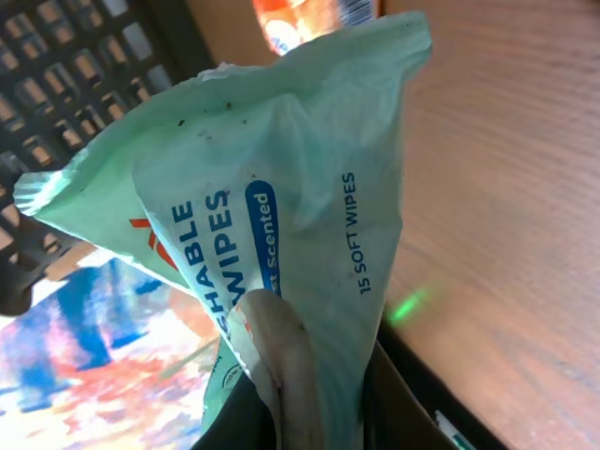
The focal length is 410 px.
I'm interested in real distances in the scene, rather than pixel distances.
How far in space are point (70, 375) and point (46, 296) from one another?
239 millimetres

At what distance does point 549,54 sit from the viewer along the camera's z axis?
0.104 m

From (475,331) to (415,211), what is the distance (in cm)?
8.9

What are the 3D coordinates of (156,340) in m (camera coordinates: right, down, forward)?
(-0.380, 0.308, 1.085)

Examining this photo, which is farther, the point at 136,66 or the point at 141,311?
the point at 141,311

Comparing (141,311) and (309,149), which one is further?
(141,311)

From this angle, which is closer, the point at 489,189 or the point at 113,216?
the point at 113,216

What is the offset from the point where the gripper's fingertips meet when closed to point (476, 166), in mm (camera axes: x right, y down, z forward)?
(66, -57, 59)

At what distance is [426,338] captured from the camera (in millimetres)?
328

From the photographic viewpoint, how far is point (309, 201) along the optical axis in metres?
0.074

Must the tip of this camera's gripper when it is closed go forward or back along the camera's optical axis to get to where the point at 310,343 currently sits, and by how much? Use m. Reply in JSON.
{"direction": "back", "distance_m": 0.025}

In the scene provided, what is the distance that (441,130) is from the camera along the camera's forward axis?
15.9 centimetres

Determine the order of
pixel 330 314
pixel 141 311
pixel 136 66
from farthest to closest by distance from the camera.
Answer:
pixel 141 311 → pixel 136 66 → pixel 330 314

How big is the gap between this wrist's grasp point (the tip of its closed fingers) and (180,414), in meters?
1.335

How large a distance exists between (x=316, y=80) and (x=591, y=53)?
0.233 ft

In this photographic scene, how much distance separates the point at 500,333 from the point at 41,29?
0.360 meters

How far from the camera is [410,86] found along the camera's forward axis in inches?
6.25

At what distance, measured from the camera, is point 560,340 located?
17.5 cm

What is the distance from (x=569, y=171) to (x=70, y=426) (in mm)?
1264

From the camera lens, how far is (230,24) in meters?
0.281

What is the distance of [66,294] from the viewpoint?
0.891 meters

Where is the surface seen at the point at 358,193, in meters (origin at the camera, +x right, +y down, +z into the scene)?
(0.011, -0.006, 0.075)

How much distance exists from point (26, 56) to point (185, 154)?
0.978 ft

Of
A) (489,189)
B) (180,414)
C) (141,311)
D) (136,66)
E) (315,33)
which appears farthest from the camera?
(180,414)

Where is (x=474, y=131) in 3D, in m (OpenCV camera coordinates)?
(0.063, -0.033, 0.144)

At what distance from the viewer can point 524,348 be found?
20.5 cm

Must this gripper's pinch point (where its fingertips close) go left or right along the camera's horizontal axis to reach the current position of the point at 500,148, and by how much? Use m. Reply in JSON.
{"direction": "right", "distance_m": 0.068}
